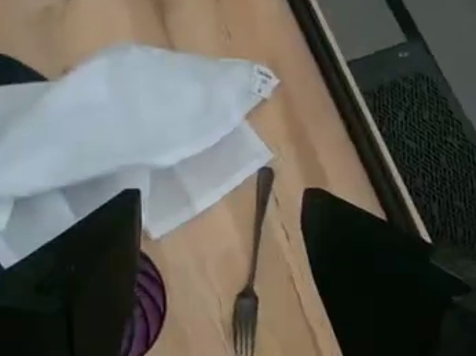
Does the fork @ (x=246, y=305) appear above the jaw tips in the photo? no
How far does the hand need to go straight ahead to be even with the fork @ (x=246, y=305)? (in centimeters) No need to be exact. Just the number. 28
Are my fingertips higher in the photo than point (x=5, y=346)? yes
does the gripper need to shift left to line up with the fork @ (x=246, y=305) no
